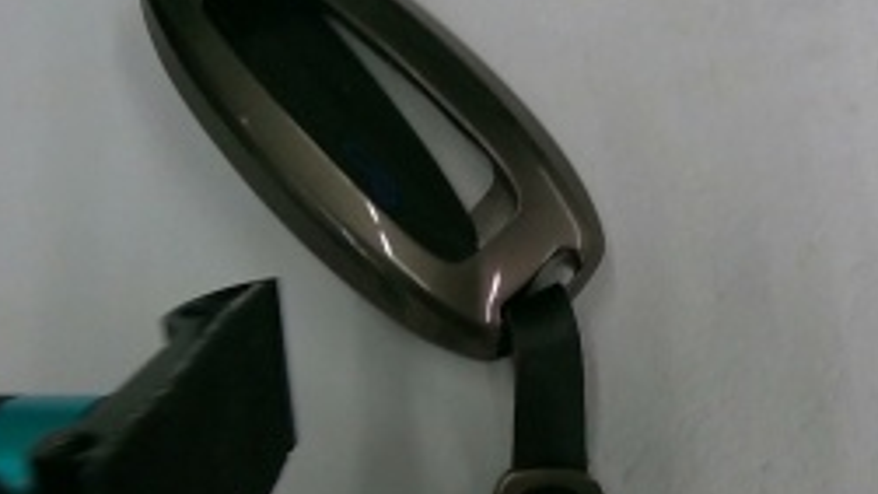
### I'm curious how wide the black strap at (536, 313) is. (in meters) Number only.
0.010

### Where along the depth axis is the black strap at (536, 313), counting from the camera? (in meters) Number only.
0.118

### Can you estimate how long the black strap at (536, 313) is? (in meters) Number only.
0.027

